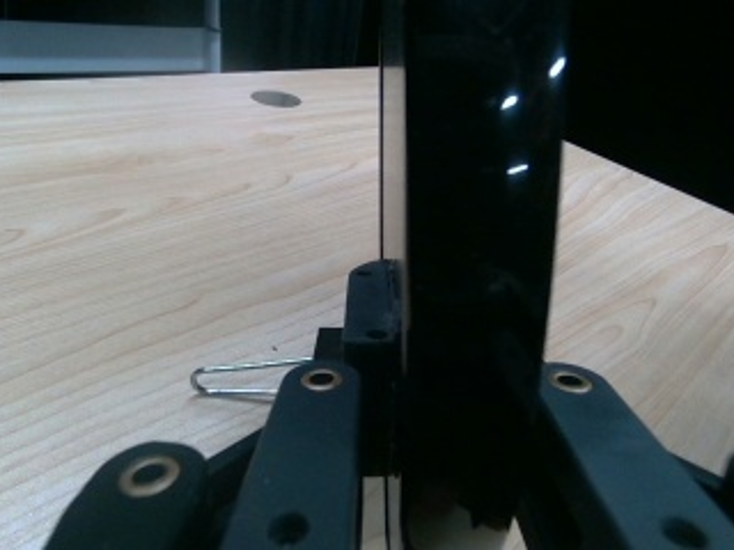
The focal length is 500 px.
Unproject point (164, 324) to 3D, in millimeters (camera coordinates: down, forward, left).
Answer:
(22, 218, 89)

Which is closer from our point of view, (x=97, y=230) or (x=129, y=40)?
(x=97, y=230)

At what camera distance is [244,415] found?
187 millimetres

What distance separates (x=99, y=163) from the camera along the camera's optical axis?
0.32 meters

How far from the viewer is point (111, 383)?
0.617 feet

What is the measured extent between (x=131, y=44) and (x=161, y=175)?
159.8 cm

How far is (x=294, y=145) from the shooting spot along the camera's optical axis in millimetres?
406

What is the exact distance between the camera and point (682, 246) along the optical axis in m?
0.38

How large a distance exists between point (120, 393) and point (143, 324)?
1.50 inches

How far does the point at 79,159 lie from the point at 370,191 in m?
0.19

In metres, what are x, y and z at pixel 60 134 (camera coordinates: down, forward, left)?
(-0.099, 0.348, 0.215)

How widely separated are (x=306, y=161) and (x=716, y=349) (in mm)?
294

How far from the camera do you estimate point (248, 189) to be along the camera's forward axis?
332 mm

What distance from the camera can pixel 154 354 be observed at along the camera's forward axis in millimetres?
203

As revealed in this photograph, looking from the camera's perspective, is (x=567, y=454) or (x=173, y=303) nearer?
(x=567, y=454)

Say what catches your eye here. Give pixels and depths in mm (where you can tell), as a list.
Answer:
- plate (478, 207): 51 mm
- bent metal wire clip (235, 379)

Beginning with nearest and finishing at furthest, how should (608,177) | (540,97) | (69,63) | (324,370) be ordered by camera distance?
(540,97)
(324,370)
(608,177)
(69,63)

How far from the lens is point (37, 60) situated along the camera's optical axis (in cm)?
147.8
